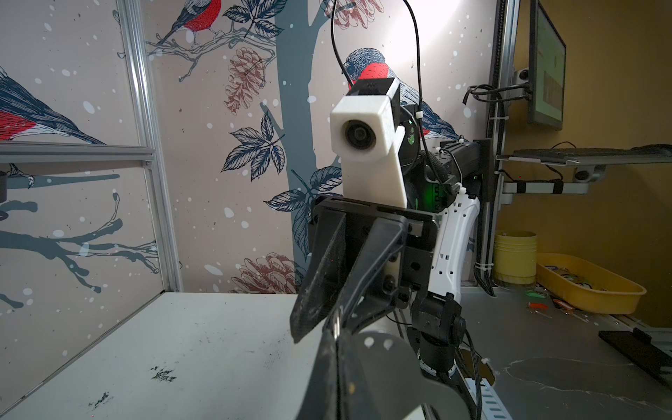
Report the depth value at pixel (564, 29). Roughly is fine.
Close to 66 cm.

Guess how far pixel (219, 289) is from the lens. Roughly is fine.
The camera is 82 cm from pixel (219, 289).

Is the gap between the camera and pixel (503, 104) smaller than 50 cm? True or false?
false

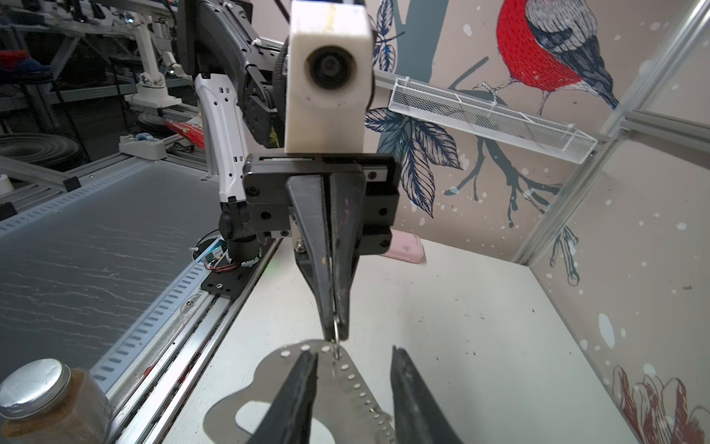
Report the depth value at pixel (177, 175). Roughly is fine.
Close to 74 cm.

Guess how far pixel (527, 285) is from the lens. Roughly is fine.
The camera is 68 cm from pixel (527, 285).

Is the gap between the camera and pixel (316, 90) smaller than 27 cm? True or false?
true

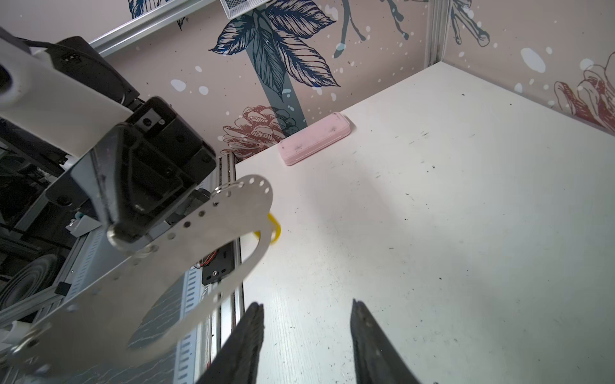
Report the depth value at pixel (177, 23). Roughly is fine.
Close to 50 cm.

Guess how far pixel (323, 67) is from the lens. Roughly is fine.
The camera is 65 cm from pixel (323, 67).

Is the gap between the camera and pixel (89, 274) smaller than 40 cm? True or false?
false

